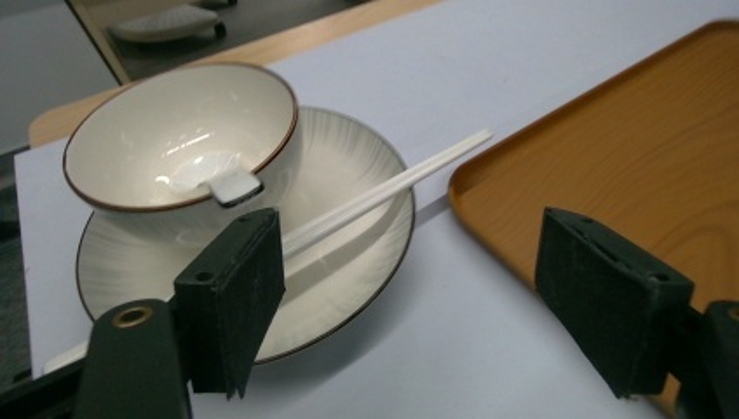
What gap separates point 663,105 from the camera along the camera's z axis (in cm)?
29.4

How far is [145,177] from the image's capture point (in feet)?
0.690

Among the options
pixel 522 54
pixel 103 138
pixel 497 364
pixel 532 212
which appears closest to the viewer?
pixel 497 364

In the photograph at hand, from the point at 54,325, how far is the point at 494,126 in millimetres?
305

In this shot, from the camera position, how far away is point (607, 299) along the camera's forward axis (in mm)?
76

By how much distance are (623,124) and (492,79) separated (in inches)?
4.26

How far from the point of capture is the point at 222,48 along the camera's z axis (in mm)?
1508

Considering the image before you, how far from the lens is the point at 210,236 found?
0.580 feet

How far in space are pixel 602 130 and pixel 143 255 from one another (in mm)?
319

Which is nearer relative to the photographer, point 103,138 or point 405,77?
point 103,138

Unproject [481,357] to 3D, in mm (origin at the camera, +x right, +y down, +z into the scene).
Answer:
(54, 70, 181)

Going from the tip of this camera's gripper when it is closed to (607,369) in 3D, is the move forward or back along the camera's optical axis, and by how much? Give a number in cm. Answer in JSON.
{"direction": "back", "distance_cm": 3.7}

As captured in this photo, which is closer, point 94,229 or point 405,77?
point 94,229

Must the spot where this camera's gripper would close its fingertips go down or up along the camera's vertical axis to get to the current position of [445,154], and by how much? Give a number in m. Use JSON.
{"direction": "up", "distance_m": 0.040}

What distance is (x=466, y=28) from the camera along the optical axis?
15.38 inches

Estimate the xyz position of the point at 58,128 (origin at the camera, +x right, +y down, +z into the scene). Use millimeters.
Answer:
(-287, -75, 346)

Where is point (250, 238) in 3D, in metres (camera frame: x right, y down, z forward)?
(-0.026, 0.006, 0.083)

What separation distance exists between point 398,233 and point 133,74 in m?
1.602

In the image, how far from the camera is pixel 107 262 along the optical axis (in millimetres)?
200

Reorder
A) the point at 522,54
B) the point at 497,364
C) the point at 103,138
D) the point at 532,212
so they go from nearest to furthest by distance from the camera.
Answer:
1. the point at 497,364
2. the point at 103,138
3. the point at 532,212
4. the point at 522,54

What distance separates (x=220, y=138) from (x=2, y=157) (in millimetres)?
1202

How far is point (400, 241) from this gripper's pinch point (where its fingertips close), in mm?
80

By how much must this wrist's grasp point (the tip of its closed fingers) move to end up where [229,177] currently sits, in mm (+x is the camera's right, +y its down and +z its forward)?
(-64, -20, 33)

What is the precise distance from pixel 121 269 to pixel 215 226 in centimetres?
7.6

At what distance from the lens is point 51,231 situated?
24.3 centimetres

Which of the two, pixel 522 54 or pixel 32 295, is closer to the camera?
pixel 32 295

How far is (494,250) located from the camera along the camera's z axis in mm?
208
